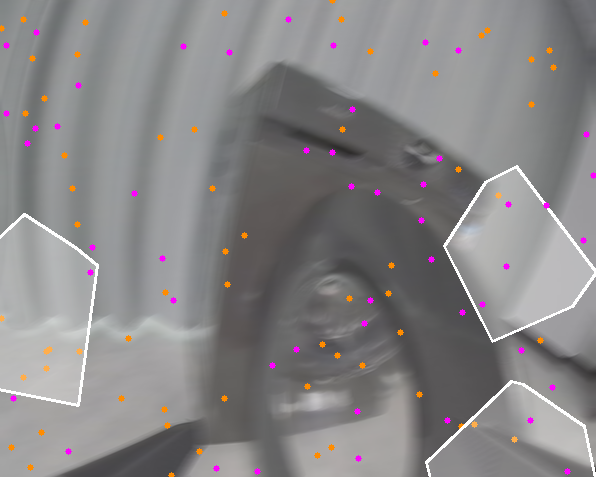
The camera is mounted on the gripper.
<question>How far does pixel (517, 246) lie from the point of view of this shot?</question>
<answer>~1.764 m</answer>
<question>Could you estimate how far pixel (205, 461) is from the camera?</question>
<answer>~0.533 m</answer>
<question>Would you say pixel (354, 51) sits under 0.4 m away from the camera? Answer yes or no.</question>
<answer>no</answer>
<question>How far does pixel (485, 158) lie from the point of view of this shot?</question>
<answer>~1.321 m</answer>
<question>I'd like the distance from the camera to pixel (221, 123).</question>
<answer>~0.817 m</answer>
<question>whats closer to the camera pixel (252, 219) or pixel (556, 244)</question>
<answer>pixel (252, 219)</answer>
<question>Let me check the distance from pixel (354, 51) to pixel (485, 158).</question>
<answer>~0.958 m</answer>
